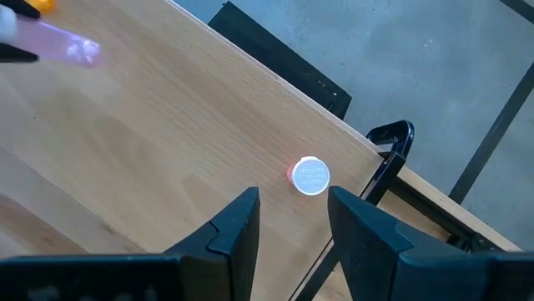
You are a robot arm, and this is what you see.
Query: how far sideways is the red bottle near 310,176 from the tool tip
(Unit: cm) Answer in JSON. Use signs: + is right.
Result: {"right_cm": 1.6}
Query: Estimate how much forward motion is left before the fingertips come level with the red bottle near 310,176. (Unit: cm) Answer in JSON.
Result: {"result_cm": 7.5}
